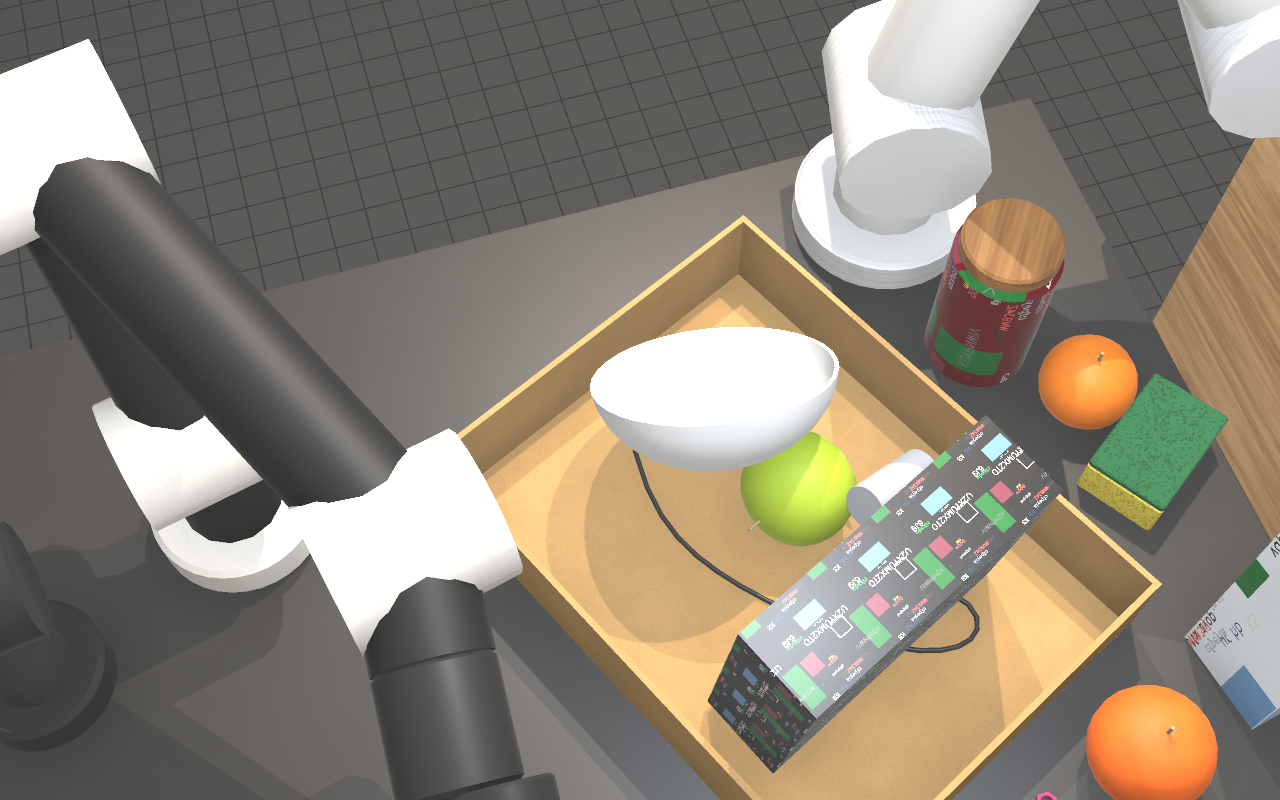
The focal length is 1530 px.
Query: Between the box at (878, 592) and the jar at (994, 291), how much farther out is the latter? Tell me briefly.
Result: My estimate is 15.3 cm.
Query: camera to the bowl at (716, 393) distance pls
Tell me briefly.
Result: Roughly 111.5 cm from the viewpoint.
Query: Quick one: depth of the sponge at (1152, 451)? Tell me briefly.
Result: 109.7 cm.
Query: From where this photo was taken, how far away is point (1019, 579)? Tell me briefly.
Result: 109.1 cm or so.
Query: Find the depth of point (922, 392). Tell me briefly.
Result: 109.8 cm, roughly.
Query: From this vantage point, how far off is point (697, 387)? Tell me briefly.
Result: Maybe 111.7 cm.
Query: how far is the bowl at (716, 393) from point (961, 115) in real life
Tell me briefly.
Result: Close to 26.1 cm.
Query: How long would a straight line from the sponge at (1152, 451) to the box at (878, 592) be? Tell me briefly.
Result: Best guess: 30.9 cm.
